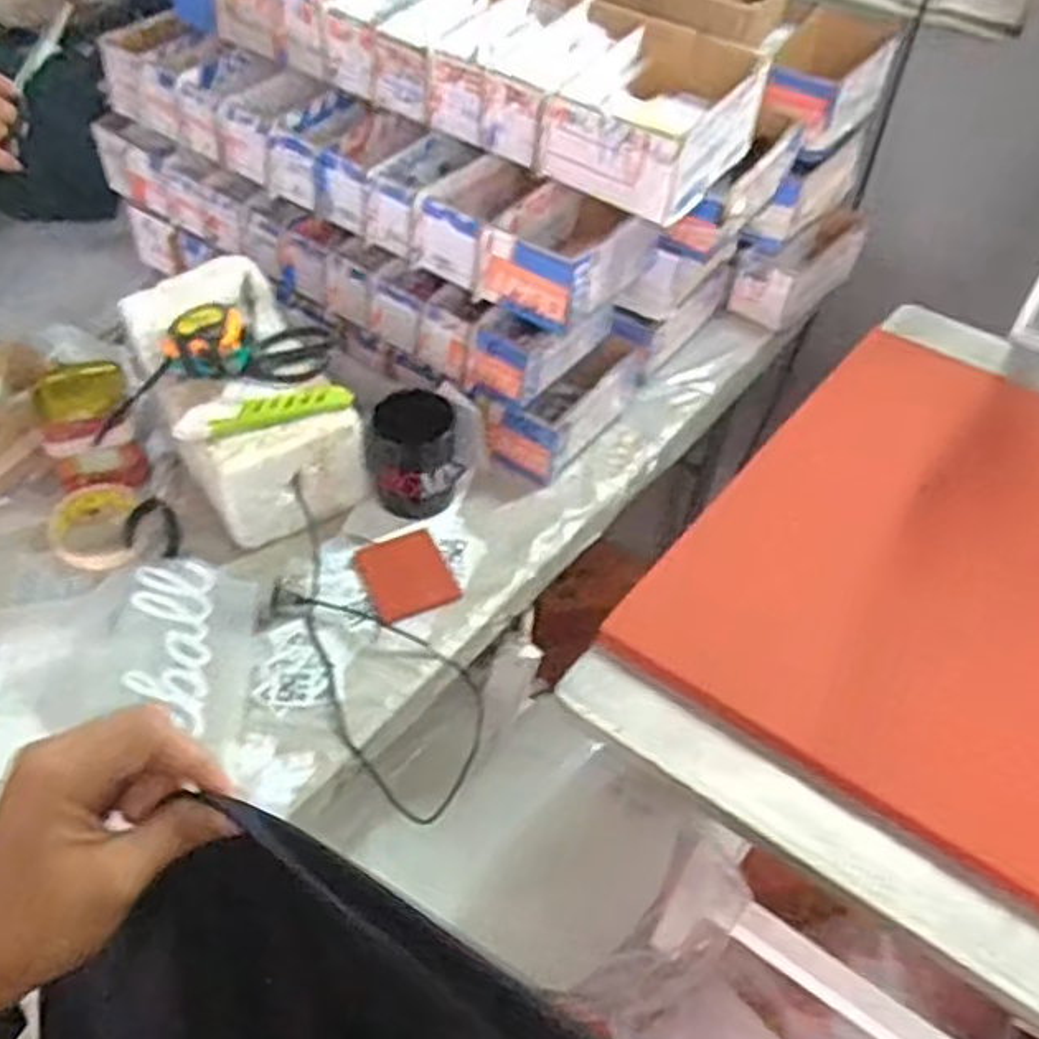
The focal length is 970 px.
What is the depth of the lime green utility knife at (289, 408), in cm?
87.8
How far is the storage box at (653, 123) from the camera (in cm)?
86.5
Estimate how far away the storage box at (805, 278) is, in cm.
112.2
